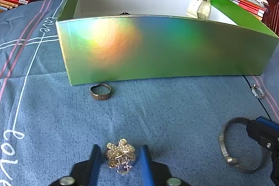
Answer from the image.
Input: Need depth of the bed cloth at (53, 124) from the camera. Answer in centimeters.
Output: 14.5
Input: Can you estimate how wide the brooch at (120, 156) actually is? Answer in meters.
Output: 0.022
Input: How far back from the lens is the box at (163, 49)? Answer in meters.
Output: 0.148
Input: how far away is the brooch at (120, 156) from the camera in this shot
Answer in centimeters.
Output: 12.0
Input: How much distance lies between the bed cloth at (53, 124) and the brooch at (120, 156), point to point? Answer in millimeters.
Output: 68
